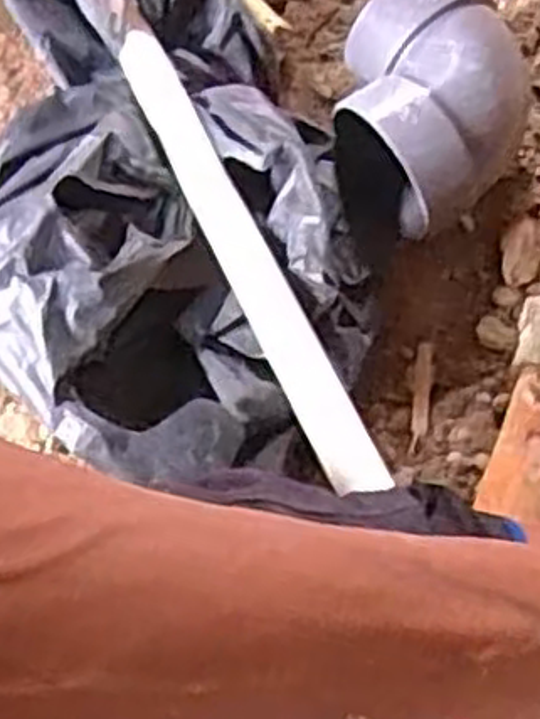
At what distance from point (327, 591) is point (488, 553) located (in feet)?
0.160

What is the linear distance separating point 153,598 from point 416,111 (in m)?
0.371

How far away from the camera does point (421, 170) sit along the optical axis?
59.6 centimetres

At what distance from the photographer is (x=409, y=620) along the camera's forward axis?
0.313m

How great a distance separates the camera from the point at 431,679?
31.3 centimetres

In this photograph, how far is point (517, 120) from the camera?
651 millimetres

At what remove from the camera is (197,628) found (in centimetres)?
30.6

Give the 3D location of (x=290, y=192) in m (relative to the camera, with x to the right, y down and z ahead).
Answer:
(0.011, -0.090, 0.590)

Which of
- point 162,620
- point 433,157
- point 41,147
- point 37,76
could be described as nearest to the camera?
point 162,620

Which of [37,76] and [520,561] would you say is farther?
[37,76]

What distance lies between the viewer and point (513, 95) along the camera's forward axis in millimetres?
638

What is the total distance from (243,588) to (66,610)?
46 mm

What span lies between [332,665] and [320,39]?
0.535 meters

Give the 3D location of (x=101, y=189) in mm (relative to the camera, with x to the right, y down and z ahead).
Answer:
(-92, -93, 605)

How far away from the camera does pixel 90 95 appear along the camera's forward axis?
0.667 meters

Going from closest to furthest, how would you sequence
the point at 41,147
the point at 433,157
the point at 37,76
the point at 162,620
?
the point at 162,620 < the point at 433,157 < the point at 41,147 < the point at 37,76

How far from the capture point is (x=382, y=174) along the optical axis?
0.659 metres

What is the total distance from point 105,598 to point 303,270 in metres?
0.303

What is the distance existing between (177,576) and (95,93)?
1.409 ft

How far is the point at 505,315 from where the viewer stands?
644 mm

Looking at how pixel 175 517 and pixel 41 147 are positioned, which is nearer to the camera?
pixel 175 517

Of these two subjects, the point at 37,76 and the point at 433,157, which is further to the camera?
the point at 37,76

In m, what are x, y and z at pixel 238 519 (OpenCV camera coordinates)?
(-0.009, 0.044, 0.320)
